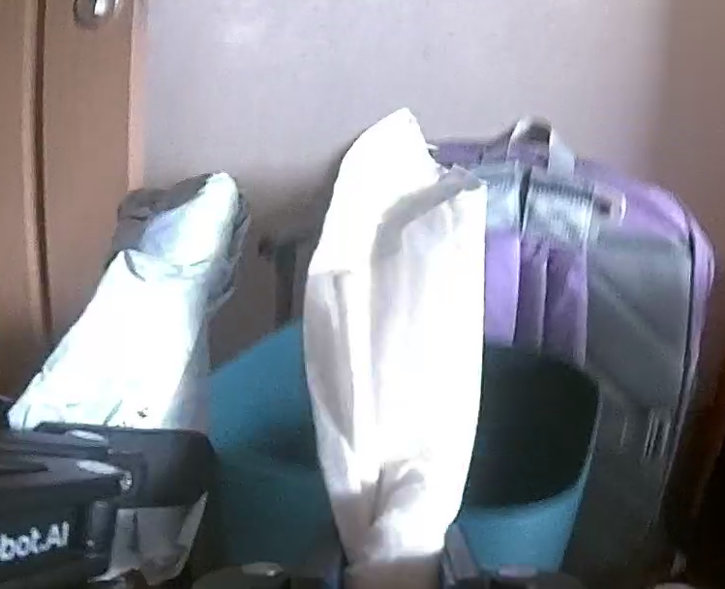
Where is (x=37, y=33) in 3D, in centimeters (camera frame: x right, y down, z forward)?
(-37.9, -31.2, 74.1)

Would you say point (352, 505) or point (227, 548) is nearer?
point (352, 505)

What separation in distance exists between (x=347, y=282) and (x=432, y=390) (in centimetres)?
2.6

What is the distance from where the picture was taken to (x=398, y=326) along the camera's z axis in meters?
0.14

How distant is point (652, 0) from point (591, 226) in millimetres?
284

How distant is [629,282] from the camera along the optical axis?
507 millimetres

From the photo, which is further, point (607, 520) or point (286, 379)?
point (607, 520)

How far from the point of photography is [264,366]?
469mm

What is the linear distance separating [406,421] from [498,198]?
40.7 centimetres

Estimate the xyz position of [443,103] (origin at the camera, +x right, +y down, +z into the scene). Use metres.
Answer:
(0.082, -0.198, 0.723)

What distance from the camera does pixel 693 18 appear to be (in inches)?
23.67

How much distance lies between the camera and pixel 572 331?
508mm

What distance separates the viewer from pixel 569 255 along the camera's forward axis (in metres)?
0.51

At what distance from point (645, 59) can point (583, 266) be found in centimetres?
27.0

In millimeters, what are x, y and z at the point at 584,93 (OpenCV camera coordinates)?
(214, -201, 663)

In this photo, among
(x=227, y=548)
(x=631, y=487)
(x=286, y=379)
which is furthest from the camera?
(x=631, y=487)

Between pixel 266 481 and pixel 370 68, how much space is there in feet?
1.76

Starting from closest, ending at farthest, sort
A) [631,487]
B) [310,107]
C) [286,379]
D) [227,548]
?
[227,548] → [286,379] → [631,487] → [310,107]

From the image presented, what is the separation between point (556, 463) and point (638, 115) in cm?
36.9

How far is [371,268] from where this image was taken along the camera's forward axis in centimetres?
14.0

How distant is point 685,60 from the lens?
0.61 m

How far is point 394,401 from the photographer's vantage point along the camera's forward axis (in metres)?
0.13

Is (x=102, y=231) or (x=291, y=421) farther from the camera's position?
(x=102, y=231)
